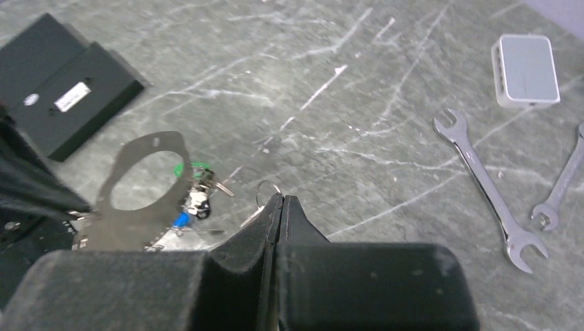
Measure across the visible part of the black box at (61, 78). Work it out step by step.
True span ≈ 15.5 cm
Opposite edges: (15, 119), (100, 45)
Span in the image = √((100 - 15)² + (119 - 45)²) = 113 px
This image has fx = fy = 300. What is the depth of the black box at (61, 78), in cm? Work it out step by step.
Distance = focal length × true span / span in the image = 300 × 15.5 / 113 = 41.2 cm
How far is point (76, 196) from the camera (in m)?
0.199
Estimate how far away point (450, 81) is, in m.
0.432
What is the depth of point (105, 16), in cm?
48.5
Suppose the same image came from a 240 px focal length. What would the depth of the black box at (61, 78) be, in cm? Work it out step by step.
Distance = focal length × true span / span in the image = 240 × 15.5 / 113 = 32.9 cm
